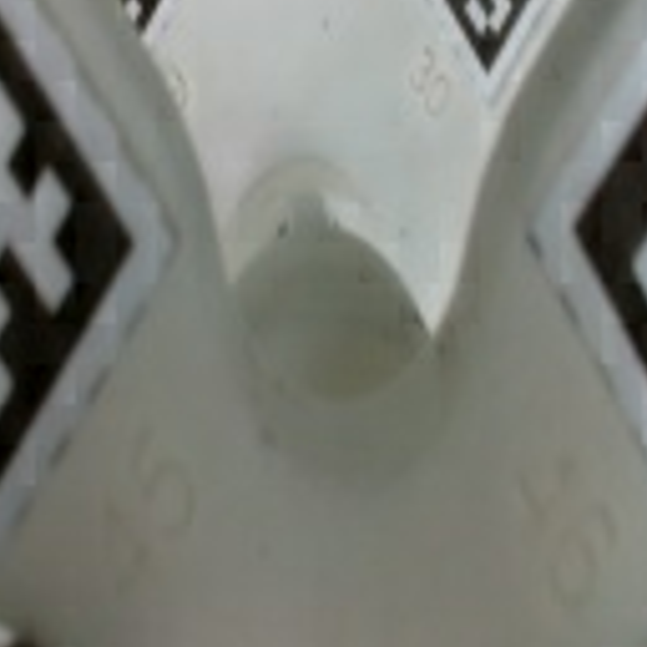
Depth estimate for the point at column 7, row 366, please.

6.4 cm

Estimate the distance from the camera to the point at column 614, row 583.

7.2 cm

The point at column 108, row 113 is how far from the camera?

6.1 cm

The point at column 7, row 366 from the point at column 245, row 563, distance?

2.2 cm

depth of the point at column 48, row 88

6.0 cm

What depth does the camera see the point at column 583, row 391 at?

6.7 cm

please estimate depth for the point at column 245, row 563

7.1 cm

